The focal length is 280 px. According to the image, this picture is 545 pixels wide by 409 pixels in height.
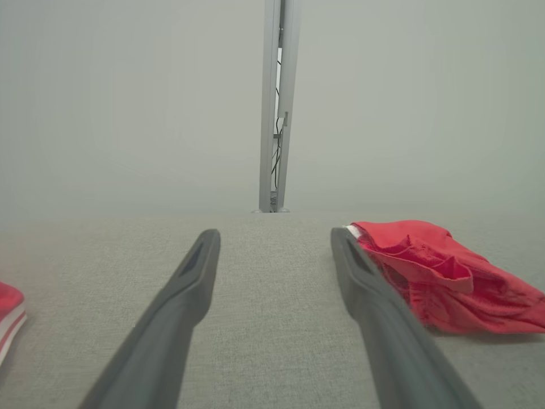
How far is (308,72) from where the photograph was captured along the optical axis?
65.5 cm

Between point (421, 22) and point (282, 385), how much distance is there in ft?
2.54

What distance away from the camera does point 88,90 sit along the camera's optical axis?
609 millimetres

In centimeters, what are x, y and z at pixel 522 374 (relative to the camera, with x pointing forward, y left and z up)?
(21.8, -20.4, -14.0)

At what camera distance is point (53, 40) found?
558 millimetres

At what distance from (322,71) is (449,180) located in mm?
496

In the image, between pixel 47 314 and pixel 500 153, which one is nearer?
pixel 47 314

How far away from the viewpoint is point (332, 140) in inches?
28.89

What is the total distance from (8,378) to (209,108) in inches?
22.85

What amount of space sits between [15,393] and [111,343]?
0.07 m

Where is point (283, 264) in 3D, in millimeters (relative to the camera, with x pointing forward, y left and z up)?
(332, -13, -71)

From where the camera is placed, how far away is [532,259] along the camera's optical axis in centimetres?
37.2

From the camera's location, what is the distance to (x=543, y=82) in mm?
699

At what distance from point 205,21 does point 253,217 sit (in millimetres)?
439

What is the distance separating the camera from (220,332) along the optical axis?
0.24 metres

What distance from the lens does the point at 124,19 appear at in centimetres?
56.0

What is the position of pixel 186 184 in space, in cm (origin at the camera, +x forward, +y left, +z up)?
(73.5, 22.3, 5.1)

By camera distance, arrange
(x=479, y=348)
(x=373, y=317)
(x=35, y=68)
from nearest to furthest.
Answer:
(x=373, y=317) < (x=479, y=348) < (x=35, y=68)

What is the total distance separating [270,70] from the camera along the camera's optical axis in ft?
2.10

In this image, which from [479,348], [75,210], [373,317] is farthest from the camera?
[75,210]

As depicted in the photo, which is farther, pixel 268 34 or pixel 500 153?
pixel 500 153

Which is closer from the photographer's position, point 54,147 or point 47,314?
point 47,314

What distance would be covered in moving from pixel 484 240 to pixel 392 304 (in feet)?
1.50
